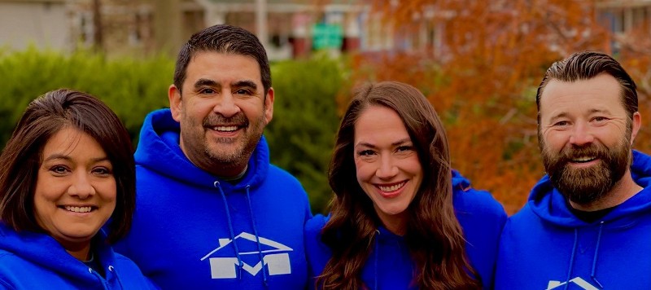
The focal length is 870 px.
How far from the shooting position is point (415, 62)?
22.3 ft

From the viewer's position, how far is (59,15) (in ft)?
58.9

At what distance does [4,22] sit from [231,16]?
12.2 meters

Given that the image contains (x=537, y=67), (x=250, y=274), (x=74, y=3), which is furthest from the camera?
(x=74, y=3)

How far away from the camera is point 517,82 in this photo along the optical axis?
20.5 feet

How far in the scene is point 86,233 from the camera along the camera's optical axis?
318 centimetres

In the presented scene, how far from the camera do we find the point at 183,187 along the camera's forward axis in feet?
12.9

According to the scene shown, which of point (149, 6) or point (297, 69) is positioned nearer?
point (297, 69)

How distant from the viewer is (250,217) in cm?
397

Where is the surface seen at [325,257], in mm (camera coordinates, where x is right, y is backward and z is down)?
(-2, -3988, 515)

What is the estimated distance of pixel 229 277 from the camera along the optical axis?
12.4 feet

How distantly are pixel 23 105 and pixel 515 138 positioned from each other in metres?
4.31

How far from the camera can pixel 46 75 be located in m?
8.09

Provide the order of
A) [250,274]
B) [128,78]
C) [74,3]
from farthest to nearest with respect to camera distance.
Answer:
[74,3] → [128,78] → [250,274]

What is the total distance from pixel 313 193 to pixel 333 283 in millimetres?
4965

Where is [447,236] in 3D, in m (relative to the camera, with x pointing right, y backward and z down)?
(0.52, -3.73, 0.39)

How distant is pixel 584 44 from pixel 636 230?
2.85 metres

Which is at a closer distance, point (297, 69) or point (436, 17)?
point (436, 17)

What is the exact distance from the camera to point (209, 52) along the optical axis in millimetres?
3852

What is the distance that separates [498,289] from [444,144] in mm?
654

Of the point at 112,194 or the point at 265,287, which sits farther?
the point at 265,287

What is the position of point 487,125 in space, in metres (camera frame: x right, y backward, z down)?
(1.15, -6.20, -0.14)

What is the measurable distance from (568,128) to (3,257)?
2160 mm
